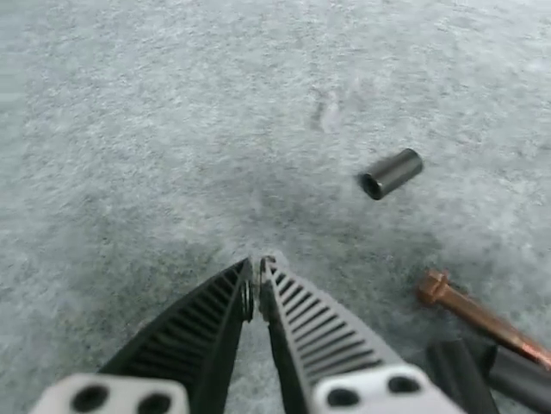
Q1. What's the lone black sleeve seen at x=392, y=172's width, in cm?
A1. roughly 1.9 cm

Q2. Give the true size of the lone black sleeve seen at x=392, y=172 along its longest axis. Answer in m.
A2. roughly 0.038 m

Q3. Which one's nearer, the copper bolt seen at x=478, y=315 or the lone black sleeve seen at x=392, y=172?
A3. the copper bolt

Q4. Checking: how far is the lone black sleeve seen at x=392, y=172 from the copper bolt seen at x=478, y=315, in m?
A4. roughly 0.089 m

